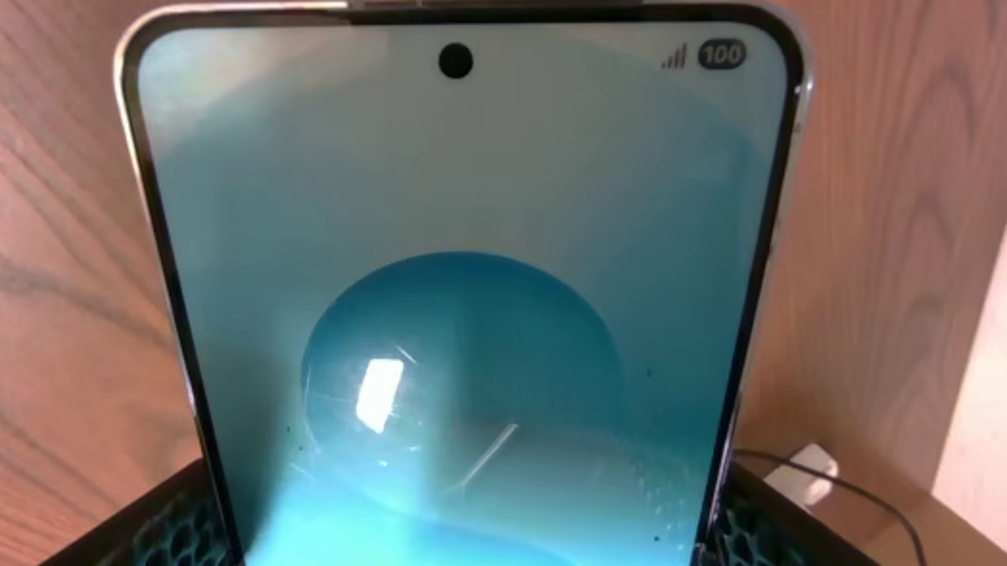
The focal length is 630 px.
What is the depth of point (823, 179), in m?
0.38
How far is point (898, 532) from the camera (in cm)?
89.1
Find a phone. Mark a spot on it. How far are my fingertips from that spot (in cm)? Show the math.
Where the fingertips would meet: at (451, 499), depth ≈ 9.5 cm
Phone: at (459, 179), depth ≈ 7.0 cm
Ahead = object depth − fingertip depth = 7.0 − 9.5 = -2.5 cm
Right of the fingertips ≈ 0.1 cm
Down from the fingertips ≈ -4.5 cm
Straight-line distance = √(ahead² + right² + down²) = √((-2.5)² + 0.1² + (-4.5)²) = 5.1 cm
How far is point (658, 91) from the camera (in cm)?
6.5
